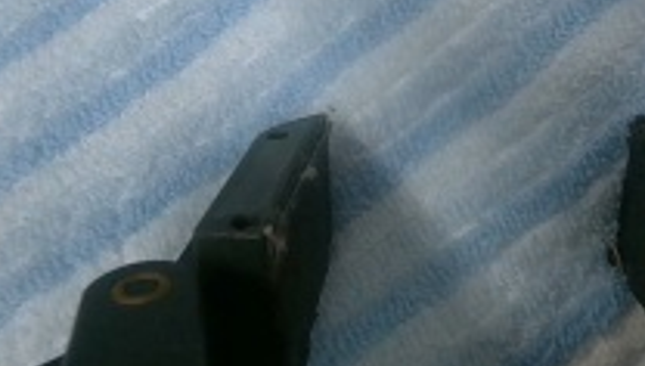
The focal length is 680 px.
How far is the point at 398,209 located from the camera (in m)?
0.10

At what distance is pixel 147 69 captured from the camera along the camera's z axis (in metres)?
0.12

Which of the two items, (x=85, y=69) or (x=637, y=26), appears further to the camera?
(x=85, y=69)

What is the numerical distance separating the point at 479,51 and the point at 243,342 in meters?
0.05

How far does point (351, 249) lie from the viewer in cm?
9.7

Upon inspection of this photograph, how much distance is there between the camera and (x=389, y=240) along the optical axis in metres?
0.10

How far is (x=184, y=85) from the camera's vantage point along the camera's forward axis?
112 mm

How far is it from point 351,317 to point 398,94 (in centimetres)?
3.3

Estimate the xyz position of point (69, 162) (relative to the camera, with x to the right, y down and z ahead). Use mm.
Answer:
(-39, -3, 112)

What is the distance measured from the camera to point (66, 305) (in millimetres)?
104

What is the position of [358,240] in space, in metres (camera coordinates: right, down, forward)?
(0.005, 0.008, 0.097)

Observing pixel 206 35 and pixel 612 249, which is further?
pixel 206 35

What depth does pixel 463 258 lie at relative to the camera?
9.2 centimetres

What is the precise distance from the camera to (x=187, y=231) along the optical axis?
0.340 feet

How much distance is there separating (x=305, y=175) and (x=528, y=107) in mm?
35

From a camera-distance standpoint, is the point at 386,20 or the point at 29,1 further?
the point at 29,1

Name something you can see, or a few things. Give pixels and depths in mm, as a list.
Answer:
- towel [141,4]: 120 mm

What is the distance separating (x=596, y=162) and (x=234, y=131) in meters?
0.06
